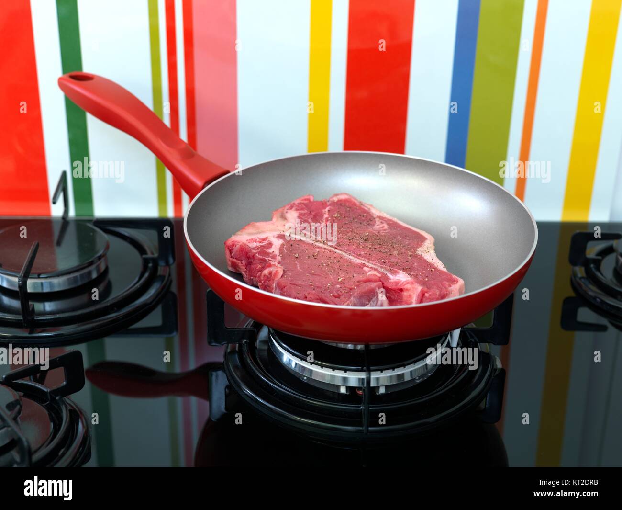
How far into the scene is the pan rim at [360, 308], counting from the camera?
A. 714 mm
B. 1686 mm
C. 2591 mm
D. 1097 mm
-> A. 714 mm
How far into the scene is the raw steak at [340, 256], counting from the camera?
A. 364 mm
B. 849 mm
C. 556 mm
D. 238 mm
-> B. 849 mm
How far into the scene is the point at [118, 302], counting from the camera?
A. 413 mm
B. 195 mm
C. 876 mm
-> C. 876 mm
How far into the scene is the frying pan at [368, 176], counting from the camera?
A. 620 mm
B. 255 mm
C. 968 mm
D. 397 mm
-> C. 968 mm
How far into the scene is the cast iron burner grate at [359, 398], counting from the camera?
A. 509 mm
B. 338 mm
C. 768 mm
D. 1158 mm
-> C. 768 mm
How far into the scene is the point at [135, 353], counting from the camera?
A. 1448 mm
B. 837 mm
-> B. 837 mm
